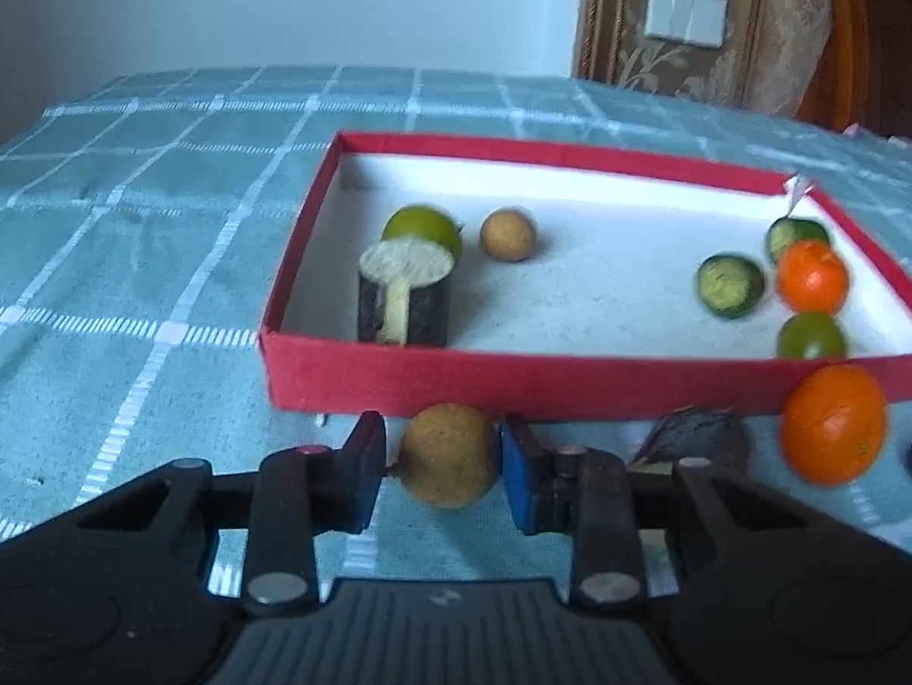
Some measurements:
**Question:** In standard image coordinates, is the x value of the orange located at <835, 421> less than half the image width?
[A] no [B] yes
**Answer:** A

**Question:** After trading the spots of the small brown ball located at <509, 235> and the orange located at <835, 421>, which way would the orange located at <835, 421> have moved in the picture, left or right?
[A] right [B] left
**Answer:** B

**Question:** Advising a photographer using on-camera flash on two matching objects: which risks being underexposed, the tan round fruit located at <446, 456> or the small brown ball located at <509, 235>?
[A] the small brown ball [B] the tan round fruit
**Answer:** A

